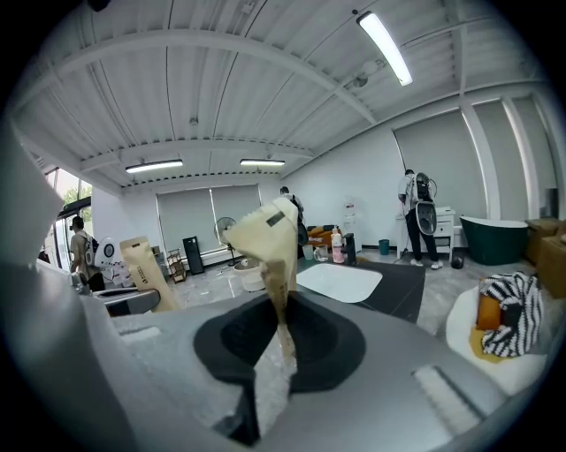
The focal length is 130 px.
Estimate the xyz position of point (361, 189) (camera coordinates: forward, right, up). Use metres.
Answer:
(2.874, 1.852, 0.884)

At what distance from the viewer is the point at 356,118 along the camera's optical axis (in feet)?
7.15

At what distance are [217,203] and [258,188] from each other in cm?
160.4

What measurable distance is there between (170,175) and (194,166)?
85.6cm

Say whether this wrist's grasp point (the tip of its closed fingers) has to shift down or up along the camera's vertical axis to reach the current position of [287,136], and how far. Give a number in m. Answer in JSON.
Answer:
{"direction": "up", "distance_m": 2.102}

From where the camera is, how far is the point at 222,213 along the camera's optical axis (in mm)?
4308

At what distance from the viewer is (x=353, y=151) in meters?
2.81

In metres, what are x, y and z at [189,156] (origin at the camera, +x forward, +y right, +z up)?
(2.531, -2.194, 1.628)

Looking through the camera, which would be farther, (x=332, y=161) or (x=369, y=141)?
(x=332, y=161)

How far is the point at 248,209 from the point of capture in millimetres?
4837

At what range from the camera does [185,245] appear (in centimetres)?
315.0

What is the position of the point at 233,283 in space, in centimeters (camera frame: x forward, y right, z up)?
(248.5, -102.5, -116.8)

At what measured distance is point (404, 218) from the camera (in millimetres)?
1844

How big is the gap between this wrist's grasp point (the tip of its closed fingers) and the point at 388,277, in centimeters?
63.5

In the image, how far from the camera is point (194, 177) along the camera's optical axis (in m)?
3.68

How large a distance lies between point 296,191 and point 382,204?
294.5 cm

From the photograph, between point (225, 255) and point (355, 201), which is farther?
point (225, 255)

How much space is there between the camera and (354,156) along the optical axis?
2.84m

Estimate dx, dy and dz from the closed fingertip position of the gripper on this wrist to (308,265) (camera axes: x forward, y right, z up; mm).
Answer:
(792, 177, -219)

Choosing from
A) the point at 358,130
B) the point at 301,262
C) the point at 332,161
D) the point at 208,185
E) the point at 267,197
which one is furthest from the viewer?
the point at 267,197

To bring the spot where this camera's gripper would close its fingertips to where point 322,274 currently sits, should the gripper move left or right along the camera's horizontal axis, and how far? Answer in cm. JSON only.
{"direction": "right", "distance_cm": 23.2}

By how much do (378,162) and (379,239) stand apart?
173.0 centimetres

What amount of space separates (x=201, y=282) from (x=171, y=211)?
242.5 centimetres

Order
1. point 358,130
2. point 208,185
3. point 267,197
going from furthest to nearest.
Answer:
point 267,197 > point 208,185 > point 358,130

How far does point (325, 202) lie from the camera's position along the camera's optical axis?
151.95 inches

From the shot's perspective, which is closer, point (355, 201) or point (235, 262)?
point (355, 201)

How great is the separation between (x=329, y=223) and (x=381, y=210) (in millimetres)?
1546
